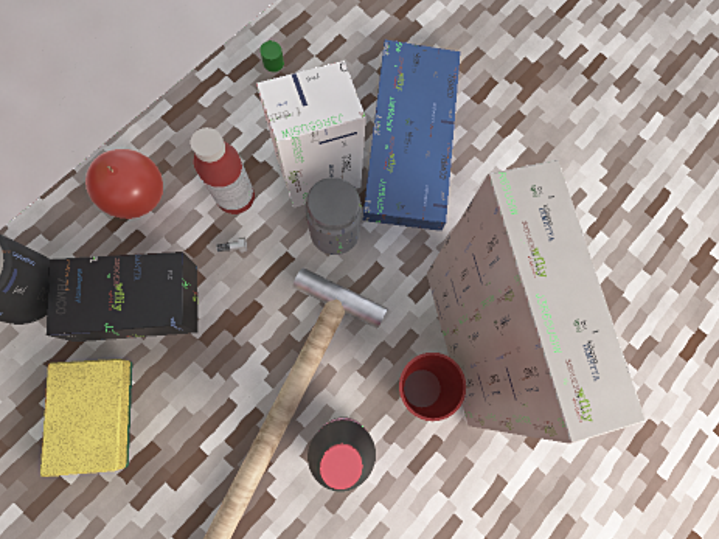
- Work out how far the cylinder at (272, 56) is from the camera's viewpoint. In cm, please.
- ~70.1 cm.
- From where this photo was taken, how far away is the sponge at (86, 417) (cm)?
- ~59.0 cm.
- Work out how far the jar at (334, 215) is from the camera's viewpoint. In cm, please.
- ~57.1 cm.
